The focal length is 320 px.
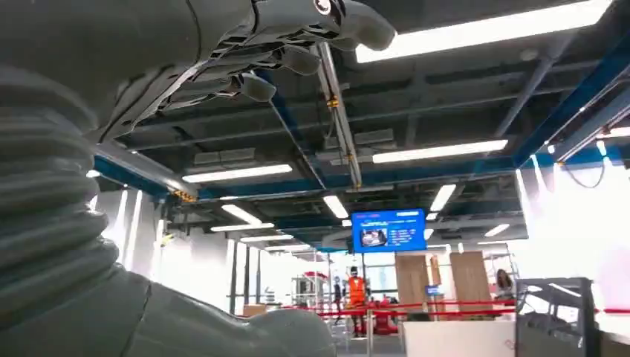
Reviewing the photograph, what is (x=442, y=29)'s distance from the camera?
189.2 cm
